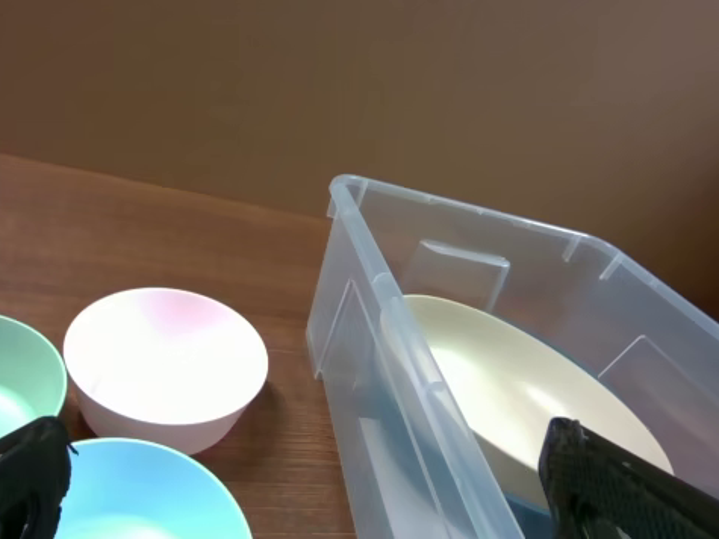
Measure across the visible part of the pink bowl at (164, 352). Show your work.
Actual span: about 11.4 cm
Edges: (63, 347), (260, 387)
Span in pixels = sqrt((260 - 63)^2 + (387 - 347)^2) = 201 px
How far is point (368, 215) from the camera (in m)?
0.400
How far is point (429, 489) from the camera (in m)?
0.207
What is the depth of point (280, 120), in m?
0.574
